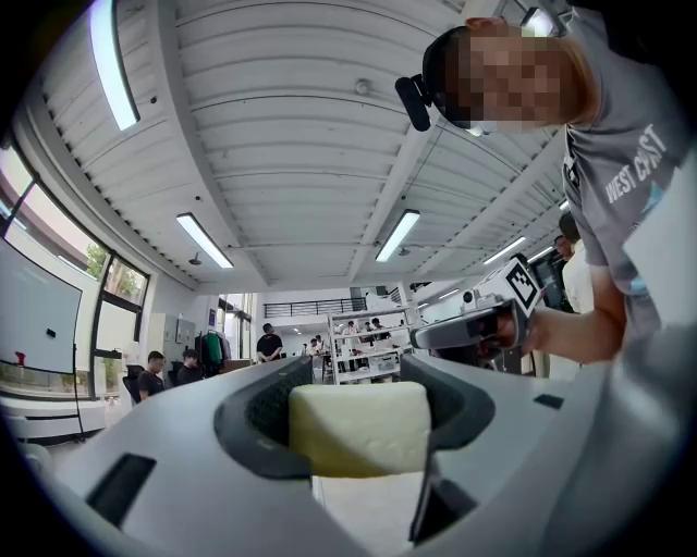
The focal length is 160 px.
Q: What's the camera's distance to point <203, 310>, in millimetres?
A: The depth is 3412 millimetres.
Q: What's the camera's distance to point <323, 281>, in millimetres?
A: The depth is 3963 millimetres.
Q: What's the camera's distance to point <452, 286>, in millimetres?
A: The depth is 5206 millimetres.
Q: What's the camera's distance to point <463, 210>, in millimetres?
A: The depth is 2290 millimetres.
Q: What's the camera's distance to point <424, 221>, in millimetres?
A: The depth is 2484 millimetres.
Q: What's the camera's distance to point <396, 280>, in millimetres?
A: The depth is 4320 millimetres.
